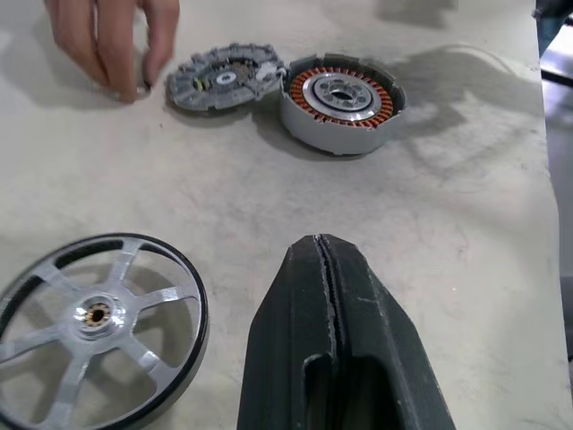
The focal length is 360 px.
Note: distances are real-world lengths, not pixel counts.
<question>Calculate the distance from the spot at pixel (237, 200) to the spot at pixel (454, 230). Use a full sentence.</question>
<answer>The straight-line distance between the spot at pixel (237, 200) and the spot at pixel (454, 230) is 13.7 centimeters.</answer>
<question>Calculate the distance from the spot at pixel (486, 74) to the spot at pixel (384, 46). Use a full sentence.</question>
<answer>The straight-line distance between the spot at pixel (486, 74) and the spot at pixel (384, 46) is 10.5 centimeters.</answer>
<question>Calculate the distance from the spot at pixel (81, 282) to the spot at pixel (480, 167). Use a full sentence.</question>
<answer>The straight-line distance between the spot at pixel (81, 282) and the spot at pixel (480, 167) is 27.0 centimeters.</answer>
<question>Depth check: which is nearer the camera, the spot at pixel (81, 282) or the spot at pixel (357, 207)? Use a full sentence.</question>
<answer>Looking at the spot at pixel (81, 282) and the spot at pixel (357, 207), the camera sits closer to the spot at pixel (81, 282).</answer>
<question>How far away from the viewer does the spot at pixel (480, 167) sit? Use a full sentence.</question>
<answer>The spot at pixel (480, 167) is at a depth of 26.1 centimeters.</answer>
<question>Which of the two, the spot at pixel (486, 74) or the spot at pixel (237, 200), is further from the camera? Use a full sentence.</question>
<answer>From the camera's viewpoint, the farther of the spot at pixel (486, 74) and the spot at pixel (237, 200) is the spot at pixel (486, 74).</answer>
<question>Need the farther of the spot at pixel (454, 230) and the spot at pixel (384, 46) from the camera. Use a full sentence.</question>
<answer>Between the spot at pixel (384, 46) and the spot at pixel (454, 230), the one that lies farther from the camera is the spot at pixel (384, 46).</answer>
